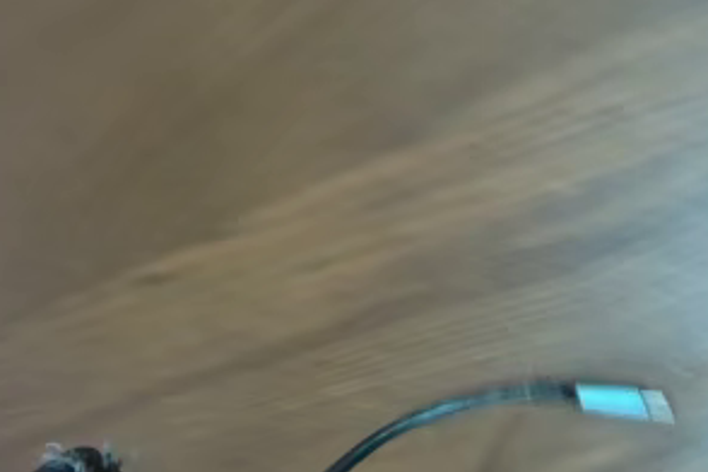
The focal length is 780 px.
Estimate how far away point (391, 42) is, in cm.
40.5
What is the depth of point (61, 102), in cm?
53.6
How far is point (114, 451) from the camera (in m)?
0.46
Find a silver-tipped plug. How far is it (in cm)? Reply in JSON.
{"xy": [605, 400], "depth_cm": 32.5}
